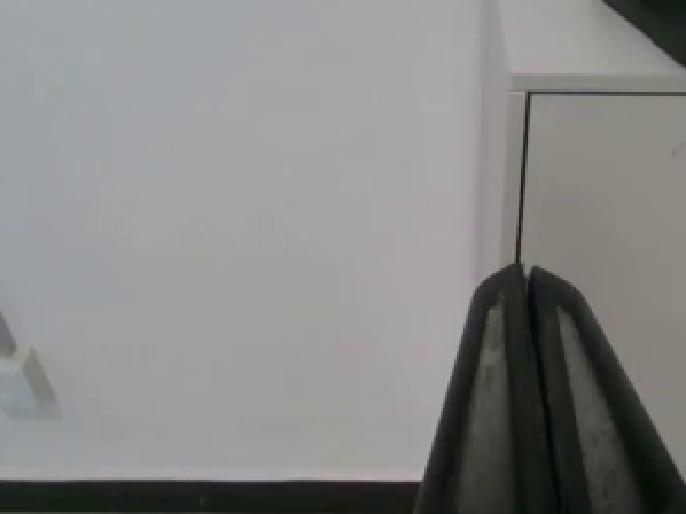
[INFO] the point at [583, 203] range from camera: 38 cm
[INFO] less depth (the point at [643, 338] vs the point at [540, 166]): the point at [540, 166]
[INFO] the point at [122, 223] depth estimate: 74 cm
[INFO] proximity winner the point at [423, 271] vs the point at [375, 469]: the point at [423, 271]
[INFO] the point at [253, 480] depth from viewpoint: 93 cm
